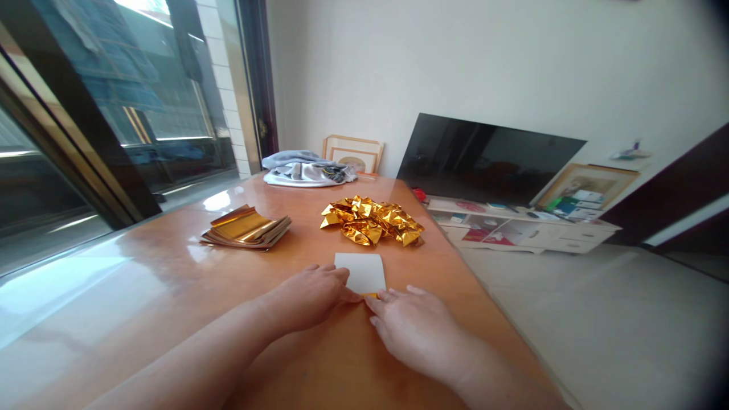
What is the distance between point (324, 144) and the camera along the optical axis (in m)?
1.505

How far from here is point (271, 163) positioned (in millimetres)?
925

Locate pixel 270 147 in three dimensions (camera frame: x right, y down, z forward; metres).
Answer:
(-0.676, -0.589, 1.281)

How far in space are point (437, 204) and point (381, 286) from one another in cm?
130.7

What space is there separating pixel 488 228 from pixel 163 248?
2.257 meters

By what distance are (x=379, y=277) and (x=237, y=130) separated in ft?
5.120

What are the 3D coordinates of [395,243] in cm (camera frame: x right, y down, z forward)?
(8.1, 12.2, 49.8)

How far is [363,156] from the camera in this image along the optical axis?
5.038 ft

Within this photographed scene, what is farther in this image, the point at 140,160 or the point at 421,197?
the point at 421,197

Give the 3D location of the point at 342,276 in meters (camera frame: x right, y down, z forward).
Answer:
(-0.037, 0.141, 0.290)

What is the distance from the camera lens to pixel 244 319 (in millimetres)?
184

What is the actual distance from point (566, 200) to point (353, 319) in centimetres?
244.1

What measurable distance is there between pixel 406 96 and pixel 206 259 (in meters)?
1.554

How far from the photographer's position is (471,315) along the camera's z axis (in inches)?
12.25

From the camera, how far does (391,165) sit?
1485 millimetres

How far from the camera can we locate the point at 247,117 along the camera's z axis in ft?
3.671

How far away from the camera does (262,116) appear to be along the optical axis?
3.723 ft

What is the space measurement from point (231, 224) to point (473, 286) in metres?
0.566

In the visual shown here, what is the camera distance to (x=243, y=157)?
136.7 cm
